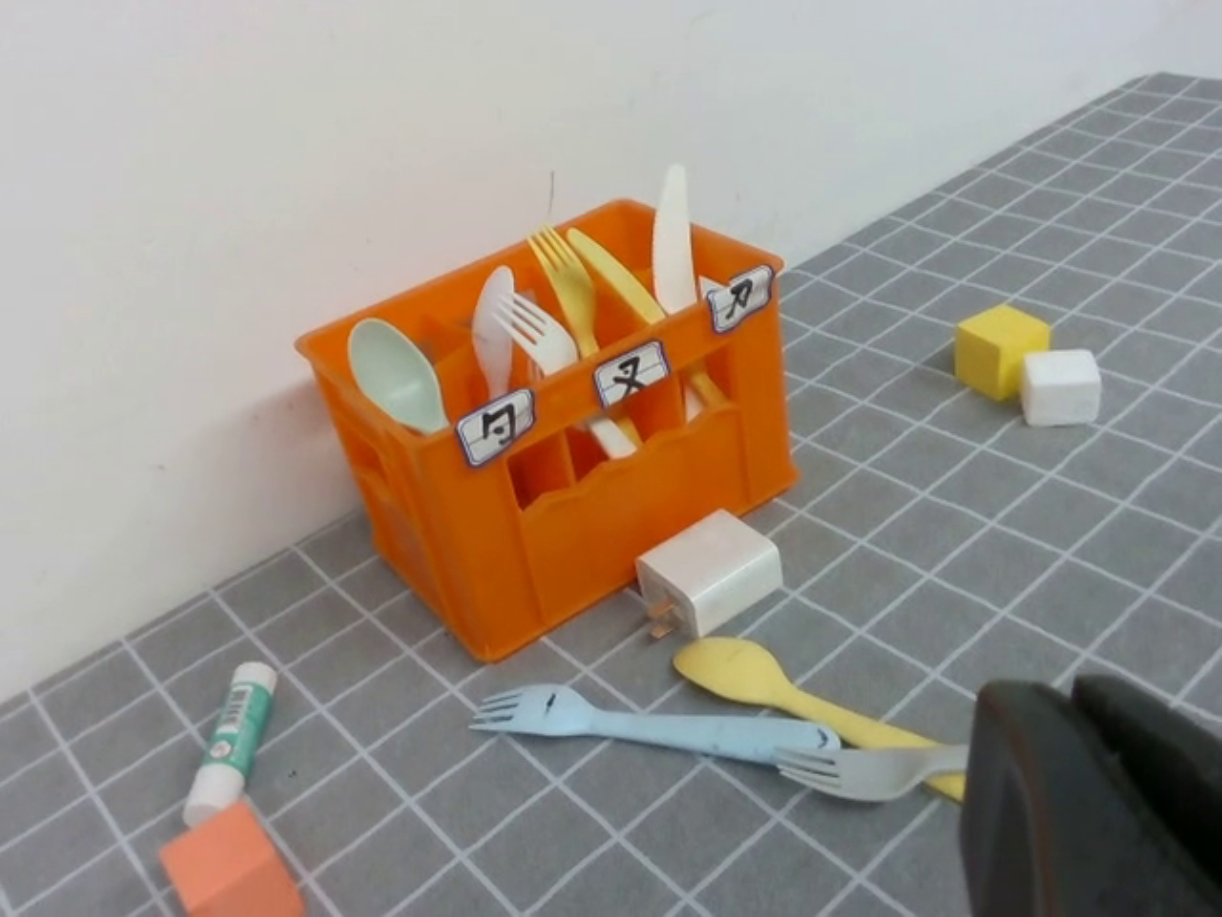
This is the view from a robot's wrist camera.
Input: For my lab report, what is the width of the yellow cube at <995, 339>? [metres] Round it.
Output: 0.04 m.
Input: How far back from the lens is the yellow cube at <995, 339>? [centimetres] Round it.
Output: 65 cm.
